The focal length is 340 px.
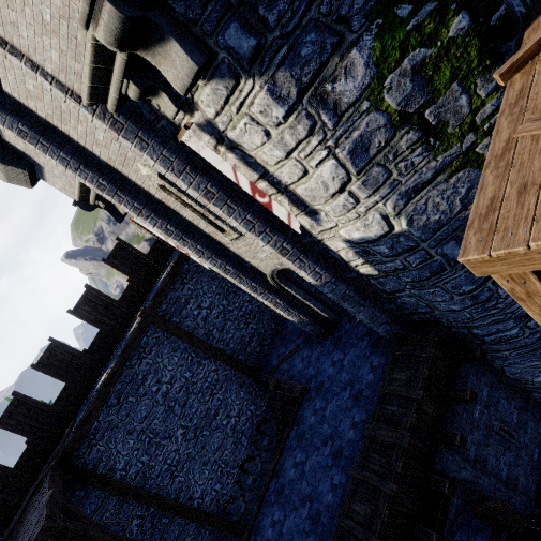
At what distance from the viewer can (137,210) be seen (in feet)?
28.8

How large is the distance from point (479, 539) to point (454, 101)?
1100cm

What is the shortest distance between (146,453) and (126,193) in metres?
8.36

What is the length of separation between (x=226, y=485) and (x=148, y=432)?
3.69 metres

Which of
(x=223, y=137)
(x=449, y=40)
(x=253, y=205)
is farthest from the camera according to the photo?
(x=253, y=205)

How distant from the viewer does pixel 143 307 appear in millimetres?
11372

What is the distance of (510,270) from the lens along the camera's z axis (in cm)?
356

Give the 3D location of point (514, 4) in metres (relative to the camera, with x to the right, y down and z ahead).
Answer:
(3.37, -3.68, 5.30)

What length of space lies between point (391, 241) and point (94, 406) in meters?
9.74

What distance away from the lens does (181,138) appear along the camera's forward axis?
5853 mm

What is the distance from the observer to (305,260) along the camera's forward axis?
7.56 meters

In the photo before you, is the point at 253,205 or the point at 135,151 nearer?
the point at 135,151

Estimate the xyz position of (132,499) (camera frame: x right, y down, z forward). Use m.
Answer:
(-4.46, 7.38, 10.27)

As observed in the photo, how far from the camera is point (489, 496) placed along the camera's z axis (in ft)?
27.4

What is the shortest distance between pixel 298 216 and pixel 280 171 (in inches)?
47.3

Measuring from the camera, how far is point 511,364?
8.79 meters

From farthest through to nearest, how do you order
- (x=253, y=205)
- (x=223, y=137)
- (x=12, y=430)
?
1. (x=12, y=430)
2. (x=253, y=205)
3. (x=223, y=137)

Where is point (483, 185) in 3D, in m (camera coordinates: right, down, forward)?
(2.31, -0.91, 4.01)

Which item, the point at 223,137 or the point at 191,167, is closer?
the point at 223,137

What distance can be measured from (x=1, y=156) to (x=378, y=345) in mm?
11041

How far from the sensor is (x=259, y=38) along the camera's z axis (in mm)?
4764

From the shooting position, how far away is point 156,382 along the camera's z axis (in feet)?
37.1

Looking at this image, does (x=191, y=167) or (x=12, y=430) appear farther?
(x=12, y=430)
